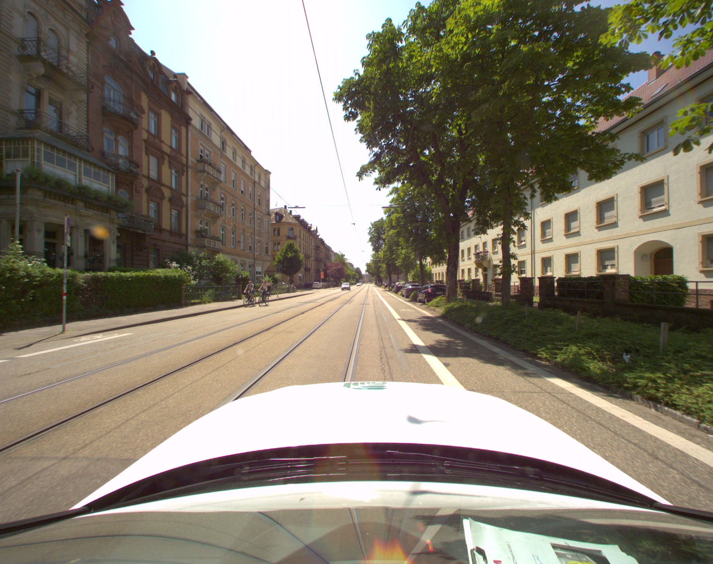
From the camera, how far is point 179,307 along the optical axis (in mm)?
15320

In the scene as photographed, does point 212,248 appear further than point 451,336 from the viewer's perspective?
Yes

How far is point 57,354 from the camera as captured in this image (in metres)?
5.58

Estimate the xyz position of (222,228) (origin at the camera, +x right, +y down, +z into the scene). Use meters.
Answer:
(-16.77, -6.18, 32.27)

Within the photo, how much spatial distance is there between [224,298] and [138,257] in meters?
6.77

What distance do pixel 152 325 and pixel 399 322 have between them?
9.06 metres

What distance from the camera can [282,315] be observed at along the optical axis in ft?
39.7

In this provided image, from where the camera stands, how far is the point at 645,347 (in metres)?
4.04

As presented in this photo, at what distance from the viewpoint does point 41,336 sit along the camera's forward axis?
7.61m

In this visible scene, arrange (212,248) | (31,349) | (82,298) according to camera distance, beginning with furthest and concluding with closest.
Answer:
(212,248) → (82,298) → (31,349)

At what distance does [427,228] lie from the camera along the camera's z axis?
81.4 feet

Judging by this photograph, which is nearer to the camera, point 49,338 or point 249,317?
point 49,338

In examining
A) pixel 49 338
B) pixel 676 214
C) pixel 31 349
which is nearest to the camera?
pixel 31 349

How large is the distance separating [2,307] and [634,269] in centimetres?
2699

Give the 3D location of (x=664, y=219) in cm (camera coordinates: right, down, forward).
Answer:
(1494, -298, 1315)

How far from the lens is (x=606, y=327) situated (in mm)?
5175

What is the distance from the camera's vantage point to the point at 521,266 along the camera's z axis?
25957 mm

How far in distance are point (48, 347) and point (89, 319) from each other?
528 cm

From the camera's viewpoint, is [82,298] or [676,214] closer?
[82,298]

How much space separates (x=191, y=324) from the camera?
978 centimetres

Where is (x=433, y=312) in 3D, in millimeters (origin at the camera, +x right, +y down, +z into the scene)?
(3707, 1650, 13833)

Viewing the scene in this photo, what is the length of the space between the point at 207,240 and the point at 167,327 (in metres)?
21.2

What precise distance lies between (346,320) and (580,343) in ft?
23.8
